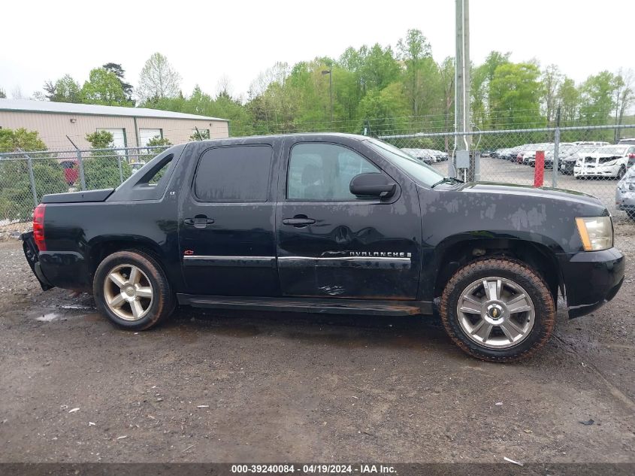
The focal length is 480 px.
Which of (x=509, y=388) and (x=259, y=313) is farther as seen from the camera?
(x=259, y=313)

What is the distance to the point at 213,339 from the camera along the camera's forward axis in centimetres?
448

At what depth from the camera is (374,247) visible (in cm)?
392

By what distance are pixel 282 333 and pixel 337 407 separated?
146 centimetres

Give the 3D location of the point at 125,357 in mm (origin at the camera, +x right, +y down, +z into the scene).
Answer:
(-1636, 1016, 4121)

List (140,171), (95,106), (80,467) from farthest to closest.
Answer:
(95,106) > (140,171) > (80,467)

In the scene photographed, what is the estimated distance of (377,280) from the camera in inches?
156

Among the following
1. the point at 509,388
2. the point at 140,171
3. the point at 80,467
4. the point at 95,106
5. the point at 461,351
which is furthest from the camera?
the point at 95,106

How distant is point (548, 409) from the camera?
3104 mm

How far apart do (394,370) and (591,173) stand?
13078 mm

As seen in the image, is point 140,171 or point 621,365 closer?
point 621,365

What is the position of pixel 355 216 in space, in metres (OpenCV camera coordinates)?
(0.31, -0.17, 3.94)

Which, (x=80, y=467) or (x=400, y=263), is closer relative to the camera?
(x=80, y=467)

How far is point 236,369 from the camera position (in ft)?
12.5

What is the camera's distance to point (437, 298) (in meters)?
4.15

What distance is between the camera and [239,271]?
14.1 feet

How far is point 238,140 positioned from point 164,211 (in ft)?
3.10

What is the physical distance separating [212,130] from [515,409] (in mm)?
43279

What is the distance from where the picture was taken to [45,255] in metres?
4.88

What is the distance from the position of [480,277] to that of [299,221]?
152cm

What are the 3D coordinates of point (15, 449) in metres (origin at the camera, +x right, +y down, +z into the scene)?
(-1.78, 1.24, 2.85)

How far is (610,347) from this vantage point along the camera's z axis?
4.05 metres

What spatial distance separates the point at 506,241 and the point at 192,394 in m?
2.64
